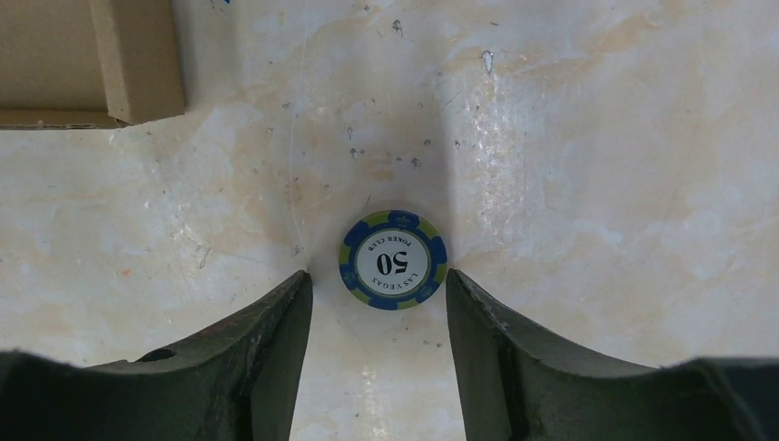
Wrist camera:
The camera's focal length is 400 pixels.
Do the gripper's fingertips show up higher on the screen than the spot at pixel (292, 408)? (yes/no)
yes

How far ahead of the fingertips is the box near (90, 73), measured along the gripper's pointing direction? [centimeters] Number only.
3.6

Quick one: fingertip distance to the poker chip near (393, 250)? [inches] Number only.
0.5

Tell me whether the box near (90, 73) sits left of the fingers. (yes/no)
yes

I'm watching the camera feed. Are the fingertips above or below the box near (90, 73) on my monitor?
below

